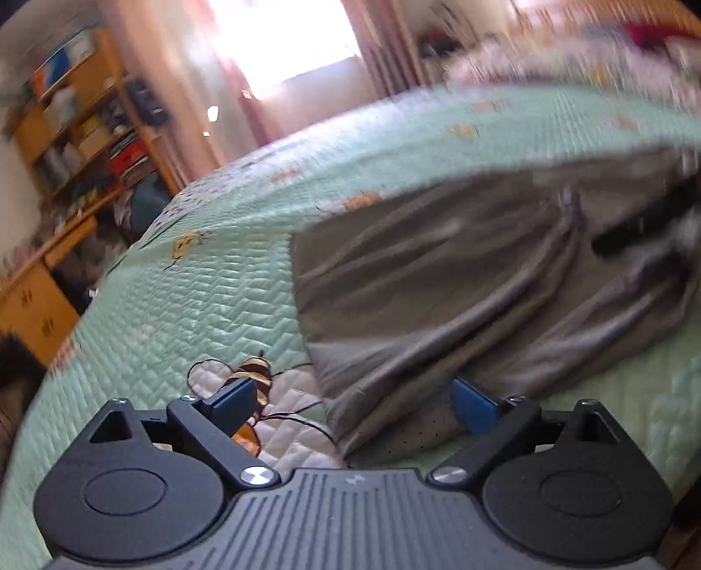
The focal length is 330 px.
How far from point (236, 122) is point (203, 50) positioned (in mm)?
673

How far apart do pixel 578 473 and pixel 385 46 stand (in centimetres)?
278.8

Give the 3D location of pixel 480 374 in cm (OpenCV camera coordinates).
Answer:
(6.6, 3.8, 16.2)

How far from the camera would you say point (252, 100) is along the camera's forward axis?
6.475 ft

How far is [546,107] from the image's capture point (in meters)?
0.577

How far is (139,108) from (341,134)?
1.684 metres

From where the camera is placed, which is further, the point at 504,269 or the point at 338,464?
the point at 504,269

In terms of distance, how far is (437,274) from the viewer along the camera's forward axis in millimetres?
226

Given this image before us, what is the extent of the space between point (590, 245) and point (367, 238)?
0.188 m

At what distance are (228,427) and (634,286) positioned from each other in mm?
235

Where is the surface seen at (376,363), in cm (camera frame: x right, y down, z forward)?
(1.2, 3.6, 19.3)

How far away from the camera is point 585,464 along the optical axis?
0.053 meters

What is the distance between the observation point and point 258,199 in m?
0.623

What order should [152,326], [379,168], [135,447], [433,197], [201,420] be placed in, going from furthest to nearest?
[379,168]
[152,326]
[433,197]
[201,420]
[135,447]

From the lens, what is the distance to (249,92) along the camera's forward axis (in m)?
1.942

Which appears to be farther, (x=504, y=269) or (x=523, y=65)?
(x=523, y=65)

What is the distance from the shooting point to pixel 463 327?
6.94 inches

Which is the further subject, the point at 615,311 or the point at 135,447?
the point at 615,311

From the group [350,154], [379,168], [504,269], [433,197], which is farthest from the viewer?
[350,154]

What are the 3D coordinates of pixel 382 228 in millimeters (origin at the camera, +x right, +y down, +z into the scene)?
(24, -65, 279)

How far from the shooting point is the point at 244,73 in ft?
6.162

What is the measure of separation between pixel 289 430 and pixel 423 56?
2.739m

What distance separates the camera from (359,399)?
16.3cm
